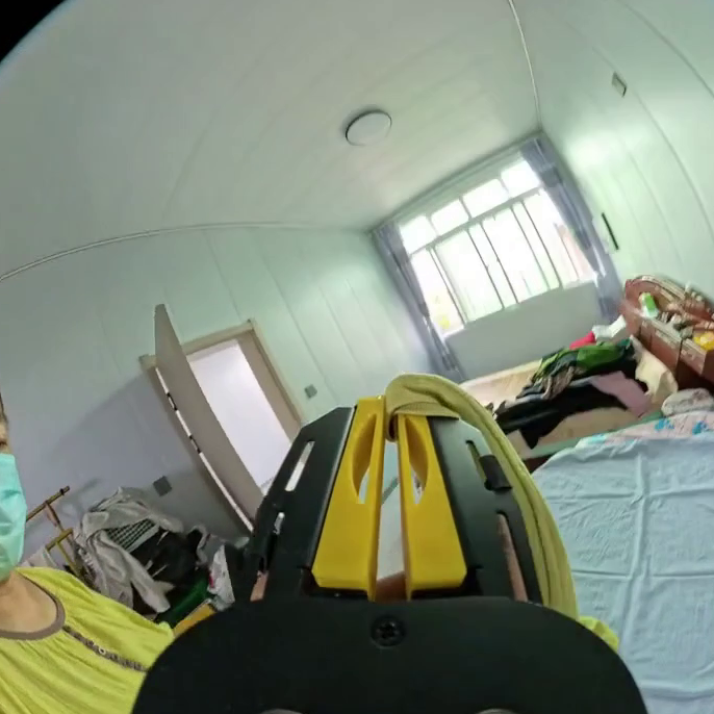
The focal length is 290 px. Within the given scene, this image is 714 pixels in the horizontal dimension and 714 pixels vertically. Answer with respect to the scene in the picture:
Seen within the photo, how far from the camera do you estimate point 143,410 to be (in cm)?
203.4

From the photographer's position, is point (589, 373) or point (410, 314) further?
point (410, 314)

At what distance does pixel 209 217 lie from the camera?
2.633 metres

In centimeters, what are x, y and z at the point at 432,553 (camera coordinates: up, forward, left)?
(-4.5, 5.6, -1.7)

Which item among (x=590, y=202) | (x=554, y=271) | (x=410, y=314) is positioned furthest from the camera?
(x=410, y=314)

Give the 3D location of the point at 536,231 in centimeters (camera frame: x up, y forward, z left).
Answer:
(170.8, 314.8, -220.3)

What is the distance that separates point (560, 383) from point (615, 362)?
419 mm

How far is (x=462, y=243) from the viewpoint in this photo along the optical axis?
12.358ft

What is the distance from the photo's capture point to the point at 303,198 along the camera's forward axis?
9.892ft

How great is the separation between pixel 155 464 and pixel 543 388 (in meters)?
3.100

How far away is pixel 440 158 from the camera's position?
9.832 ft

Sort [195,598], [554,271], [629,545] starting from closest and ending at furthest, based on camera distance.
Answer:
[629,545], [195,598], [554,271]

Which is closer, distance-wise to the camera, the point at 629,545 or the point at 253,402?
the point at 629,545

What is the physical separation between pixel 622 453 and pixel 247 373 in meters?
2.961

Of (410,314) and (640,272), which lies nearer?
(640,272)

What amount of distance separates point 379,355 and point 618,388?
268.9 cm

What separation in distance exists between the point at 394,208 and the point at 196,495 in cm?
417.6

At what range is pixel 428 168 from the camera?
10.327ft

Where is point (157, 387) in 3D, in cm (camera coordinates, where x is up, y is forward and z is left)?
(-18.5, 216.4, 168.8)

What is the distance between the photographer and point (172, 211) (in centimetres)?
226.6

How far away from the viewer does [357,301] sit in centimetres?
373.3

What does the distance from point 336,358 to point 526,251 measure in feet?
9.109

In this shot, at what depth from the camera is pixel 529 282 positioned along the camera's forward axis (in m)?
3.361
